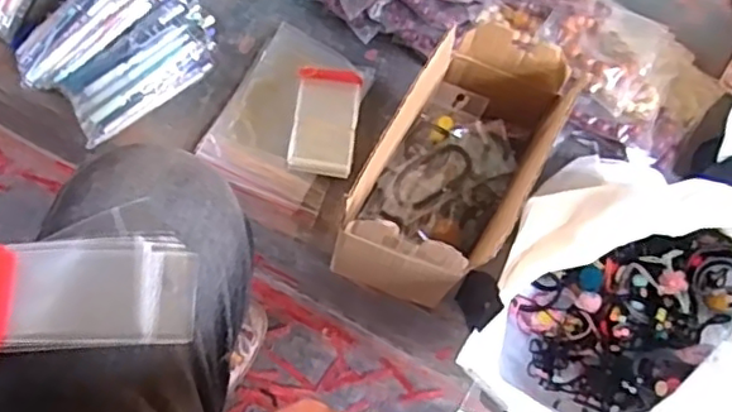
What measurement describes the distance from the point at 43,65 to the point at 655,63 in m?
0.63

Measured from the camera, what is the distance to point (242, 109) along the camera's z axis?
0.73 meters

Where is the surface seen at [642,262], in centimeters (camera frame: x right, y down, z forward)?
(26.0, 5.2, 68.7)

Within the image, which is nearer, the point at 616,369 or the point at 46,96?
the point at 616,369

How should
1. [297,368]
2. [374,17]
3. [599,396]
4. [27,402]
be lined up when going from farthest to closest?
[297,368], [374,17], [599,396], [27,402]

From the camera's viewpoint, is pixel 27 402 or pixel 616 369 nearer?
pixel 27 402

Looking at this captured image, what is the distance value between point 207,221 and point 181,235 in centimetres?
2.1

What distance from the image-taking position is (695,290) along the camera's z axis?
70.6 centimetres

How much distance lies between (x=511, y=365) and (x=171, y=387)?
383mm

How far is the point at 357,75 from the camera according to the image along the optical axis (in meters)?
0.75

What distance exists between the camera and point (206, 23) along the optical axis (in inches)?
29.49

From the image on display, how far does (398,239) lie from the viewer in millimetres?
545

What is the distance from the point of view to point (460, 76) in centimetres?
65.7

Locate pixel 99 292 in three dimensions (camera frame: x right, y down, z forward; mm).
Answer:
(-146, 47, 376)

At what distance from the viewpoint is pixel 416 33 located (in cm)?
75.4

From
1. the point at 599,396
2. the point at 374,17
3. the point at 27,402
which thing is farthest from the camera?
the point at 374,17

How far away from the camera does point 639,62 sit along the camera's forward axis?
0.73 meters

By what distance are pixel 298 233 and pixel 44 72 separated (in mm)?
300

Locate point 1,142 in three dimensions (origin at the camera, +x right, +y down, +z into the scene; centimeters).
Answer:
(-47.9, -8.4, 89.1)

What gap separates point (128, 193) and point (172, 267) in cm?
5.2

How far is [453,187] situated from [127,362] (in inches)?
12.76

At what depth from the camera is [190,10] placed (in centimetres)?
71.5

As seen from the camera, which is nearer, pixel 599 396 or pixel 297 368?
pixel 599 396
